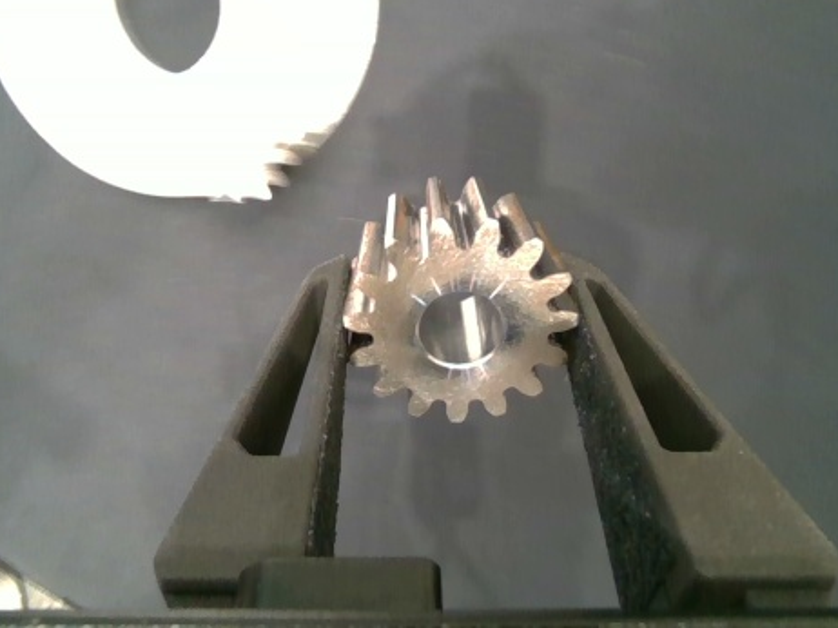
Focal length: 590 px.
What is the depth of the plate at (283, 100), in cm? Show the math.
Actual span: about 13.7 cm
Edge pixels: (4, 88), (358, 88)
Span in pixels = 358 - 4 = 354 px
Depth = focal length * actual span / span in pixels = 590 * 13.7 / 354 = 22.8 cm
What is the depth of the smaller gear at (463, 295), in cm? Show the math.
Actual span: about 4.1 cm
Edge pixels: (363, 366), (543, 240)
Span in pixels = sqrt((543 - 363)^2 + (366 - 240)^2) = 220 px
Depth = focal length * actual span / span in pixels = 590 * 4.1 / 220 = 11.0 cm
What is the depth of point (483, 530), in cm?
25.9
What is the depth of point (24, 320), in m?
0.26
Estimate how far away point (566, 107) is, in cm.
20.6
